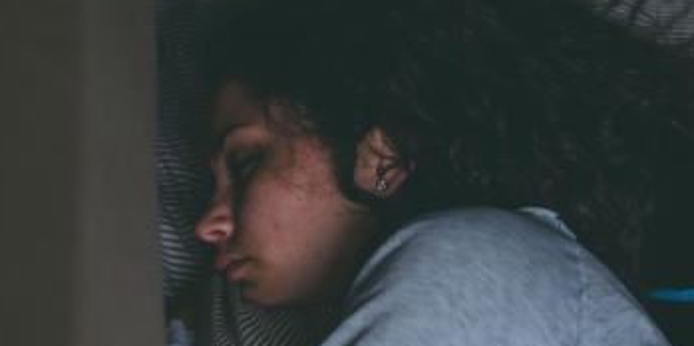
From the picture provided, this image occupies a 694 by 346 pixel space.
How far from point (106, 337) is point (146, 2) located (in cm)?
20

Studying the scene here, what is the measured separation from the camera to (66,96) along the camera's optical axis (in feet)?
1.06

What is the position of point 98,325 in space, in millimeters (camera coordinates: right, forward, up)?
(-75, 269, -46)

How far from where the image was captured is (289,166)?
36.4 inches

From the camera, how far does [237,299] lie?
97 centimetres

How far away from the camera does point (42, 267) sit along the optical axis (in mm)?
276

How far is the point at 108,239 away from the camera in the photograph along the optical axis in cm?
29

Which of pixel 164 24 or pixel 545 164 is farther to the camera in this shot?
pixel 164 24

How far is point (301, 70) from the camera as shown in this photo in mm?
982

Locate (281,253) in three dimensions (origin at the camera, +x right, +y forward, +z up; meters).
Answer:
(-0.07, 0.92, -0.08)

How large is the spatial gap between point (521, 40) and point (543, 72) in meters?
0.05

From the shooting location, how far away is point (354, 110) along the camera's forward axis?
37.8 inches

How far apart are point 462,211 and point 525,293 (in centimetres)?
9

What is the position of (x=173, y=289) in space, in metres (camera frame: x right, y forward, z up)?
(-0.21, 1.08, -0.14)

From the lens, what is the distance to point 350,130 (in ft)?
3.13

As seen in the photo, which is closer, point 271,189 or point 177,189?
point 271,189

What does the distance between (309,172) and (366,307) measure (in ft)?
0.90

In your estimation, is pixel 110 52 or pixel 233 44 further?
pixel 233 44

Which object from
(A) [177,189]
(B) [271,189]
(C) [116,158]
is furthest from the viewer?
(A) [177,189]

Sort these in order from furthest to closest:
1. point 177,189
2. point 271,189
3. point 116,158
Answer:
point 177,189 → point 271,189 → point 116,158

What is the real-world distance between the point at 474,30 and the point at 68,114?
0.79m

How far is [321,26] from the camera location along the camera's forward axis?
1034 millimetres

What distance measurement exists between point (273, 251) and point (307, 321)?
0.08 meters
